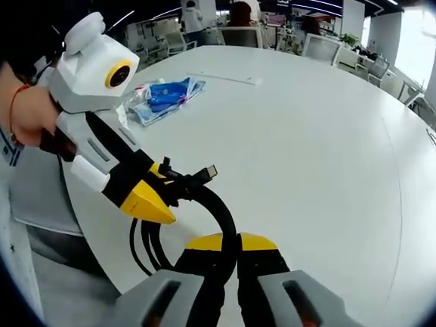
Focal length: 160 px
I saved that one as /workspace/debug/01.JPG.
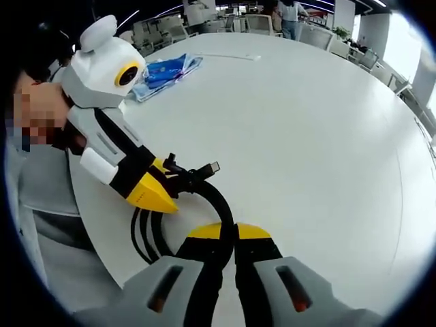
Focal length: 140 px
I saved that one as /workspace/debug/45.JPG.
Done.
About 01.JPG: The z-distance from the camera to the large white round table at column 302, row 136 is 27.5 centimetres.
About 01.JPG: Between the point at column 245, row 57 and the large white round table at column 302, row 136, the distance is 62.7 centimetres.
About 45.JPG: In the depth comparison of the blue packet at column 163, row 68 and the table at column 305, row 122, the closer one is the table.
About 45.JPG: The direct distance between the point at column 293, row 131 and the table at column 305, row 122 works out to 3.6 centimetres.
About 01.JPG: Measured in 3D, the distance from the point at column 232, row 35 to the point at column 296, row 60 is 97.8 centimetres.
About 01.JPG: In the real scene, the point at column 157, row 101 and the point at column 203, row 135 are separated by 19.3 centimetres, point to point.
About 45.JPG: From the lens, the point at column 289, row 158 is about 16.5 centimetres away.
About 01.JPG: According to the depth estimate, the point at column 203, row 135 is 30.5 centimetres from the camera.
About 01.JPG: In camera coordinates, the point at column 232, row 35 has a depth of 121.9 centimetres.
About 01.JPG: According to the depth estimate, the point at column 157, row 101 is 38.5 centimetres from the camera.
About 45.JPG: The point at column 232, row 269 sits 10.8 centimetres from the camera.
